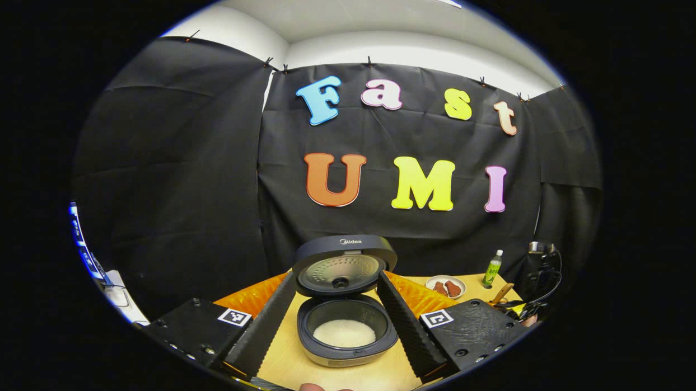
Work out how far pixel (x=331, y=92) is from the camera's viewpoint. Answer in cm. 82.5 centimetres
Work out how far pixel (x=424, y=83) is from the camera's viewpoint. Answer in cm. 74.7 centimetres
Work out how far pixel (x=325, y=208) is from the camera's viewpoint. Answer in cm. 89.2 centimetres
Work out how far pixel (x=467, y=125) is from the camera's viewpoint. Answer in cm. 74.6 centimetres
Work out how far pixel (x=412, y=269) is from the camera's viewpoint. Answer in cm. 83.4 centimetres
Work out how far pixel (x=320, y=195) is from the camera's viewpoint. Answer in cm. 89.0 centimetres
does pixel (x=305, y=136) sit further than 48 centimetres away from the lens
Reply YES or NO. YES
So how far is pixel (x=331, y=92) from pixel (x=305, y=136), in cm? 32.5 centimetres
